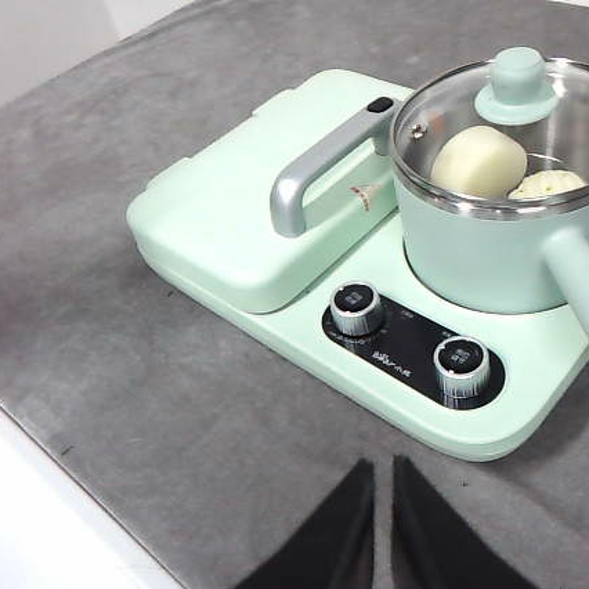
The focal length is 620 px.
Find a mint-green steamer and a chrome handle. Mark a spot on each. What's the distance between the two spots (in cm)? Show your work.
Mint-green steamer: at (516, 242), depth ≈ 35.8 cm
Chrome handle: at (320, 163), depth ≈ 42.6 cm
Gap across the image ≈ 13.5 cm
Depth gap = 42.6 - 35.8 = 6.8 cm
Total distance = √(gap across the image² + depth gap²) = √(13.5² + 6.8²) = 15.1 cm
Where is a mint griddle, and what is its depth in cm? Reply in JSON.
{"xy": [252, 208], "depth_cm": 46.0}
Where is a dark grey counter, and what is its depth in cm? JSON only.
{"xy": [93, 317], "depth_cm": 53.6}
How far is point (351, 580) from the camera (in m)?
0.090
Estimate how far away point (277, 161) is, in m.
0.494
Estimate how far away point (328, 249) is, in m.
0.446
